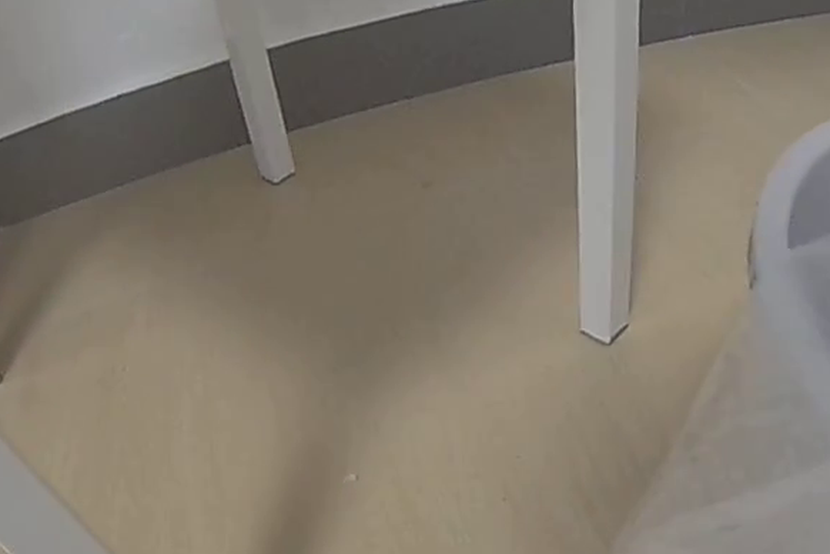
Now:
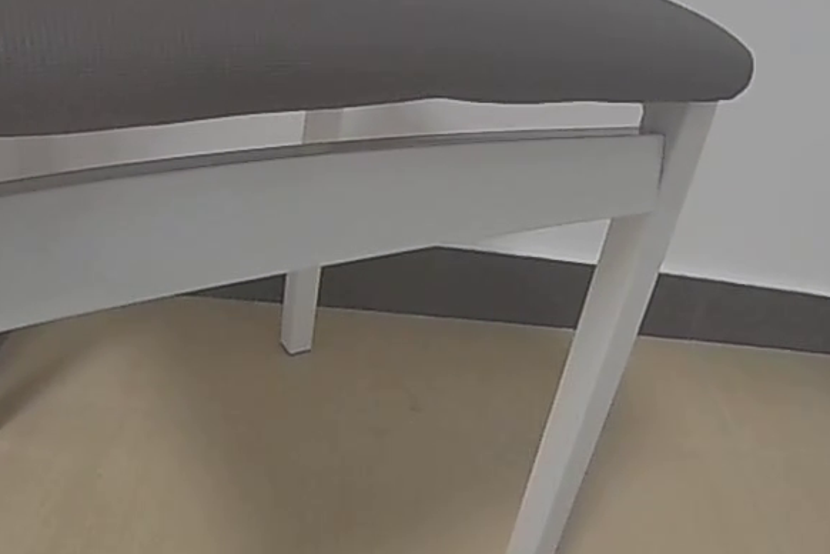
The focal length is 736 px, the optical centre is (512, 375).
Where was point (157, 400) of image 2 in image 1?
[157, 276]
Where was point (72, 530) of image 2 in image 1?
[114, 430]
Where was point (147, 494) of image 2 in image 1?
[180, 364]
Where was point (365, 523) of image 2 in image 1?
[418, 303]
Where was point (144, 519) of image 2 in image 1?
[185, 388]
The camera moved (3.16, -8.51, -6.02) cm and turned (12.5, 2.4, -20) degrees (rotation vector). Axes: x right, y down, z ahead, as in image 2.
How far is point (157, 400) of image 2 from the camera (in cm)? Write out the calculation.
Same point in image 1: (157, 276)
Lens distortion: too large to triangulate
Depth by eye ≈ 65.7 cm
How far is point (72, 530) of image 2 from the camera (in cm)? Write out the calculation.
Same point in image 1: (114, 430)
Lens distortion: too large to triangulate
Depth by eye ≈ 52.5 cm
